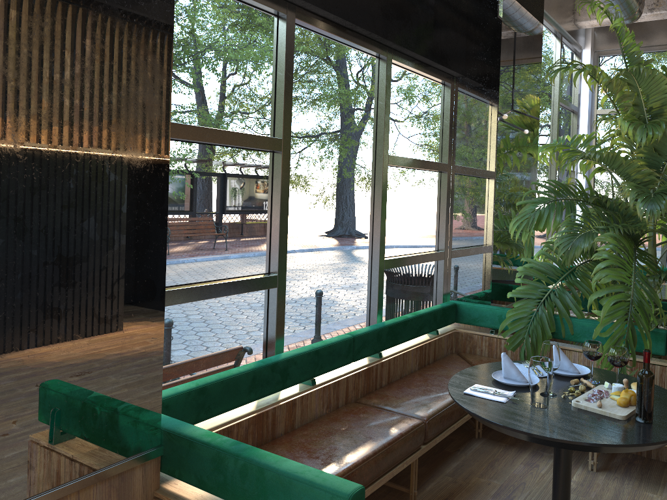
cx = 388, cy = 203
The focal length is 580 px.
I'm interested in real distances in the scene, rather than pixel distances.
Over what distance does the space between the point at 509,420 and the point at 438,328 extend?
1876mm

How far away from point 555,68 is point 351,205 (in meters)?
4.59

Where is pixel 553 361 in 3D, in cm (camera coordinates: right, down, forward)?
(76, 72, 265)

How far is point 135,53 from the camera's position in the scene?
5.98 feet

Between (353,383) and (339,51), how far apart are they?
1956 millimetres

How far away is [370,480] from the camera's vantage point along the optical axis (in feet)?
8.62

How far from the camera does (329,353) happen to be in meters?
3.14

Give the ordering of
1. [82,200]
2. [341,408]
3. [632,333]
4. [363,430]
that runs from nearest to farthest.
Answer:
[82,200] < [363,430] < [341,408] < [632,333]

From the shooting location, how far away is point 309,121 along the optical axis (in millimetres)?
3233

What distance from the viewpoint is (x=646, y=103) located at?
4.43 meters

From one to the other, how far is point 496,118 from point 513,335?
1634mm

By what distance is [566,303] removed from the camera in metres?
4.19

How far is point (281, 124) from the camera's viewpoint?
117 inches

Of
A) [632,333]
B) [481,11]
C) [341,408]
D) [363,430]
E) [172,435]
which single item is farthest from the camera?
[481,11]

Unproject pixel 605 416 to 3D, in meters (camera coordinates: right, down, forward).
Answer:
(0.92, 0.90, 2.45)

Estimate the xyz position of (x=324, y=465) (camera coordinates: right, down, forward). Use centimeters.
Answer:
(-28, 114, 252)

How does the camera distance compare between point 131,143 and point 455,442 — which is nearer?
point 131,143

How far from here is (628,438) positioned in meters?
2.23

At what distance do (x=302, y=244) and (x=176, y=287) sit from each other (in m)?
0.86

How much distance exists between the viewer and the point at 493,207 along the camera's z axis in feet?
14.7

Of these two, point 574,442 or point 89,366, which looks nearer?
point 89,366

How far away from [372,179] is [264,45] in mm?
1207

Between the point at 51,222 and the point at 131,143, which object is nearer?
the point at 51,222
